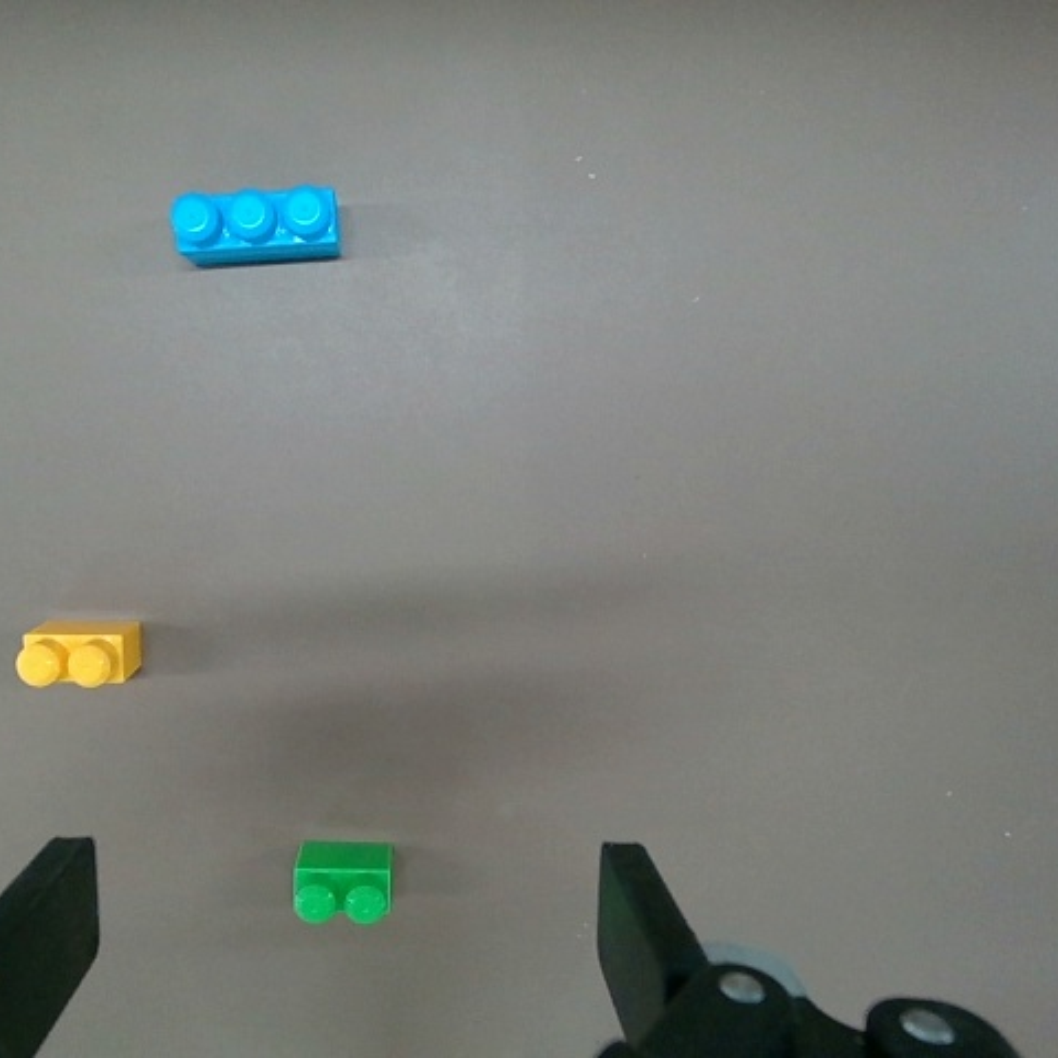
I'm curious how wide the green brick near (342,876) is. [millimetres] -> 63 millimetres.
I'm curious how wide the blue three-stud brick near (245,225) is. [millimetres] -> 42 millimetres.
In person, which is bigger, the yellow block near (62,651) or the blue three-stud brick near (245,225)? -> The blue three-stud brick.
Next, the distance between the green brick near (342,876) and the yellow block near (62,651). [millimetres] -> 229 millimetres.
